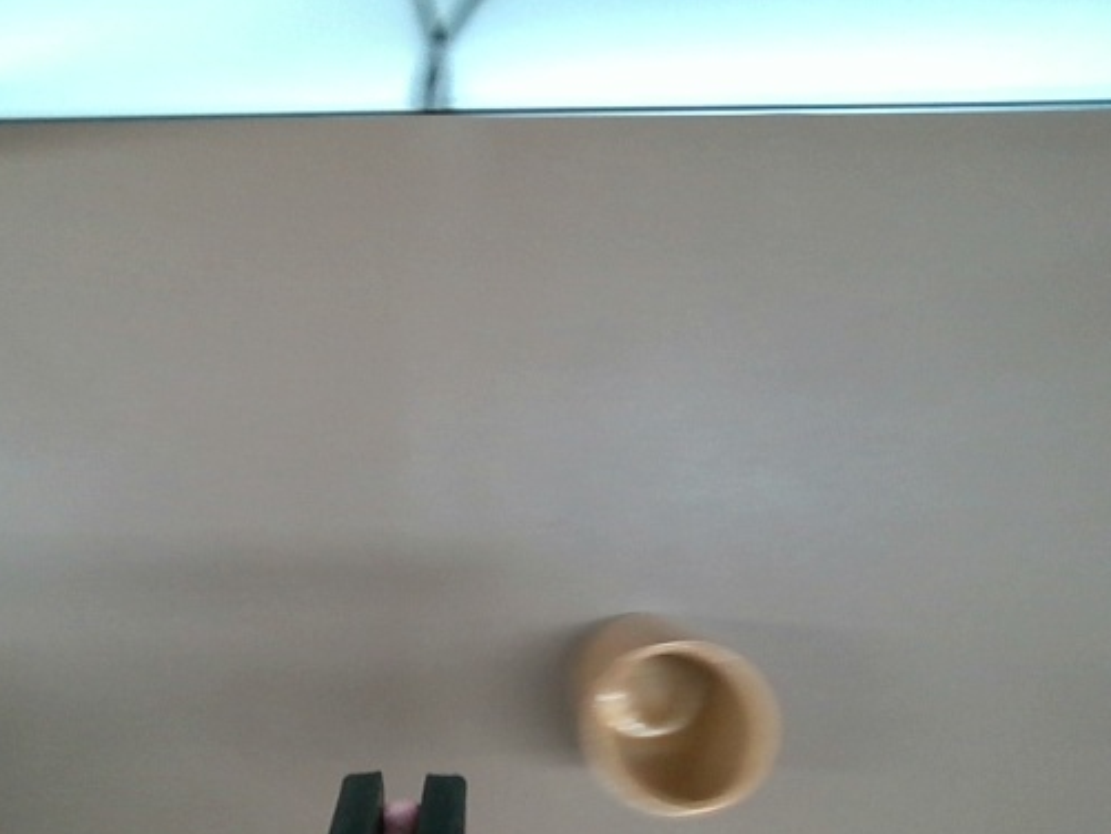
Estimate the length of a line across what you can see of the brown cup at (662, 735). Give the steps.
Actual span ≈ 8.3 cm
Endpoints: (631, 804), (705, 641)
Span in pixels = √((705 - 631)² + (804 - 641)²) = 179 px
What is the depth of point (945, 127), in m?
0.509
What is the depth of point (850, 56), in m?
0.514
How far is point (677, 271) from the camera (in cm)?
52.2
